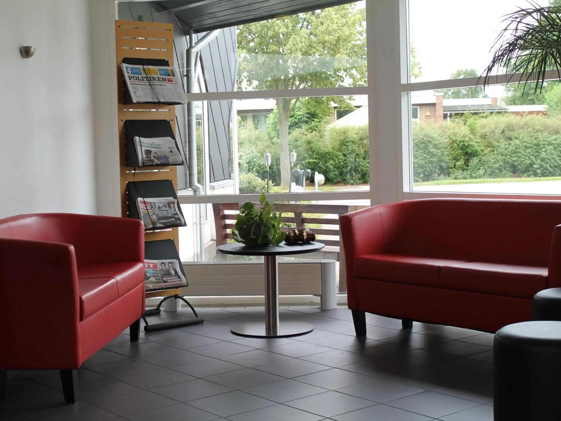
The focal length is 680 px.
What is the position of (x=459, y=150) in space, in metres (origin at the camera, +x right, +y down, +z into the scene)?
(1.40, -0.47, 5.31)

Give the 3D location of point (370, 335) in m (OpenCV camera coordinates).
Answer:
(0.59, 0.82, 4.47)

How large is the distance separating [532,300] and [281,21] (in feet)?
10.4

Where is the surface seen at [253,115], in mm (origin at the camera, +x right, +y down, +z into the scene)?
(-227, -799, 5692)

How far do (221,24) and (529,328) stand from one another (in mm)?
4057

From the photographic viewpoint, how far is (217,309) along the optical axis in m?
5.43

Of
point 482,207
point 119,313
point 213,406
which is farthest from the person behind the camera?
point 482,207

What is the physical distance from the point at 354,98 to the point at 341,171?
0.60 meters

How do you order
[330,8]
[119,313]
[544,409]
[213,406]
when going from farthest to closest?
[330,8]
[119,313]
[213,406]
[544,409]

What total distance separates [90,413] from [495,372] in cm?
181

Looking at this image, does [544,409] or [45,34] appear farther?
[45,34]

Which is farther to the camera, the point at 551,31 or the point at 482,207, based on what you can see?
the point at 482,207

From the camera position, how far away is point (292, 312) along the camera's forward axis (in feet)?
17.2

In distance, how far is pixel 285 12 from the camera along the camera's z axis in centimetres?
565

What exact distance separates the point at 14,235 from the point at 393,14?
3.35m

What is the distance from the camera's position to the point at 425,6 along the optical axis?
5356mm

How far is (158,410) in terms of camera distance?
3112 mm

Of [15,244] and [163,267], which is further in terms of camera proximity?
[163,267]

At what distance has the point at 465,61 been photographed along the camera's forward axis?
5.19m

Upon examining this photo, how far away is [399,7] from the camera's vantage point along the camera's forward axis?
5.38 meters

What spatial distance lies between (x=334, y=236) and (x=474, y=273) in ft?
5.94

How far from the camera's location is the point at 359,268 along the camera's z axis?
448 centimetres

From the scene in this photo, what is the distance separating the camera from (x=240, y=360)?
12.9 feet
